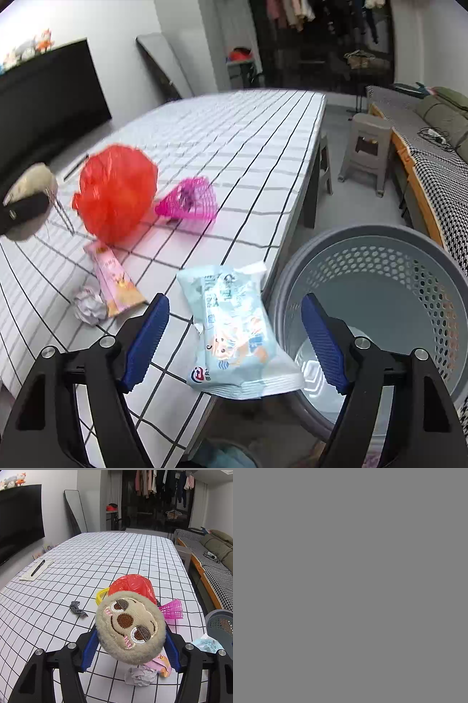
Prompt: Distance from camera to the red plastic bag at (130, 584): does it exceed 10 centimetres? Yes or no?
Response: yes

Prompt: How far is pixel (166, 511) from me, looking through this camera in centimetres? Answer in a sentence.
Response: Pixel (166, 511) sits 262.3 centimetres from the camera.

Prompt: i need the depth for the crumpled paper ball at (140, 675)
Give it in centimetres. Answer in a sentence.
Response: In camera coordinates, the crumpled paper ball at (140, 675) has a depth of 14.5 centimetres.

